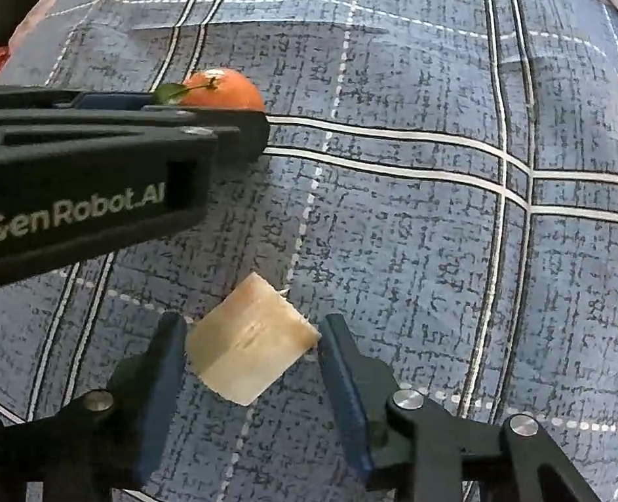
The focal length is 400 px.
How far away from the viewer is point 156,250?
0.145 metres

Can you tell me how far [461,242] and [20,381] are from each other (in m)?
0.183

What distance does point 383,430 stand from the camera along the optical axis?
77 millimetres

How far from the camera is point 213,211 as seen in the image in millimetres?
147

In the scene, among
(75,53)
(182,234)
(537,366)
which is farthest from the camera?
(75,53)

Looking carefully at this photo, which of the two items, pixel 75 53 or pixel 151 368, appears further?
pixel 75 53

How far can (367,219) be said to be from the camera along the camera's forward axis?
140mm

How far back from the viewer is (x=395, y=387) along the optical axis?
0.089 meters

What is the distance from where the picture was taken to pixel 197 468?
121 mm

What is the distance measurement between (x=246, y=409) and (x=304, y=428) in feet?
0.066

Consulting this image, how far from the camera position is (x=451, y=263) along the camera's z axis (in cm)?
13.2

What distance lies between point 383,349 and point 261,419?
0.046 metres

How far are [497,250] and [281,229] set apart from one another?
0.252 ft

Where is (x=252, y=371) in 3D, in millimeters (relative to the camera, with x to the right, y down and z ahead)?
(-15, 34, 111)

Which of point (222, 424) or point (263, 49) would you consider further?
point (263, 49)

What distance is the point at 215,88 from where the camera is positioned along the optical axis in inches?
5.11

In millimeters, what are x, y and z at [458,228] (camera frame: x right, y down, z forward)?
(52, -7, 134)

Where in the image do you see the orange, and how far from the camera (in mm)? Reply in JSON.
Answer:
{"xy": [230, 91], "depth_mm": 131}
